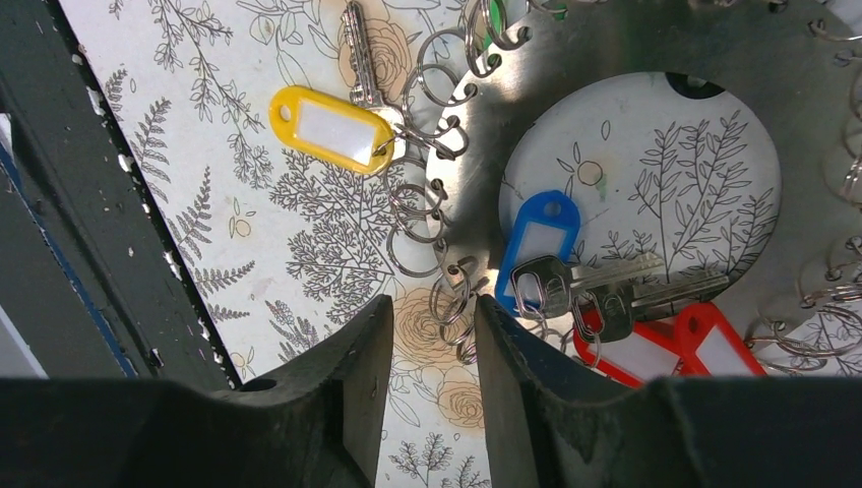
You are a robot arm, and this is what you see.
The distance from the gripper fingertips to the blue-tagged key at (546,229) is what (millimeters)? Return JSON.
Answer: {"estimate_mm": 48}
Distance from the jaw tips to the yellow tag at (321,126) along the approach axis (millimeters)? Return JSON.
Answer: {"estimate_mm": 53}
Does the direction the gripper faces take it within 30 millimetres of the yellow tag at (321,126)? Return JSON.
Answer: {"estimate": false}
